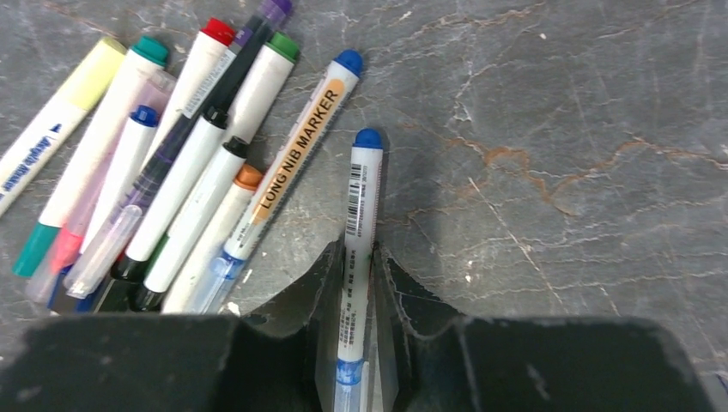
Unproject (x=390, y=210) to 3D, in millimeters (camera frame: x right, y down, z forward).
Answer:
(11, 1, 150)

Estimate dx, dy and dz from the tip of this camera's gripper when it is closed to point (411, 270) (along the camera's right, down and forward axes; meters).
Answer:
(0.022, 0.009, 0.003)

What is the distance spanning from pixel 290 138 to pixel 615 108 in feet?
0.395

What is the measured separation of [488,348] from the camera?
32 mm

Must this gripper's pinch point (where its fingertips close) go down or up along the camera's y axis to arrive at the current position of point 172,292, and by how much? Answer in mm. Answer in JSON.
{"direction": "down", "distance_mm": 19}

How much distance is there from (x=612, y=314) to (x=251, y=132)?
6.25 inches

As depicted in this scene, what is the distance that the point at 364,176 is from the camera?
13.8cm

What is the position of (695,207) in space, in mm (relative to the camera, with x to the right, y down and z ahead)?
(123, 0, 136)

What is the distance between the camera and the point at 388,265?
11.4 centimetres

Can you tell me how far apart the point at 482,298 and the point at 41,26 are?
0.717 feet

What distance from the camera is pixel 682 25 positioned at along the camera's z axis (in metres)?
0.128

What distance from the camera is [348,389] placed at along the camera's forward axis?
15.6 centimetres

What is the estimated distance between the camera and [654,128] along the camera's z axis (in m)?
0.134

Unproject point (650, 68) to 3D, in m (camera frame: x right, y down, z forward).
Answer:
(0.103, -0.050, 0.131)

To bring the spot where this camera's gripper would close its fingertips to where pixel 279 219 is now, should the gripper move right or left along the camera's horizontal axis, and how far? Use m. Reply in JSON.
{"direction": "left", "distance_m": 0.033}

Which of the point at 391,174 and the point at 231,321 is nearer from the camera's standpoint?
the point at 231,321

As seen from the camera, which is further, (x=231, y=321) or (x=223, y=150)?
(x=223, y=150)

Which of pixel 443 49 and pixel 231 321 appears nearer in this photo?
pixel 231 321

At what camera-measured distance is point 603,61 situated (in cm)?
13.2

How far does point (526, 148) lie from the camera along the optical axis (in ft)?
0.460

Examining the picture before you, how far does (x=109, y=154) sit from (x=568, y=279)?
19.3 centimetres

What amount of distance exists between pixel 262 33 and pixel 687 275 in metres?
0.185

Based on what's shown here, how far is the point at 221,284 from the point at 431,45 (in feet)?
0.418

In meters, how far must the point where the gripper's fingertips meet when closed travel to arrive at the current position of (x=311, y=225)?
0.022

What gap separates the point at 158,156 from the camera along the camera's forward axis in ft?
0.463
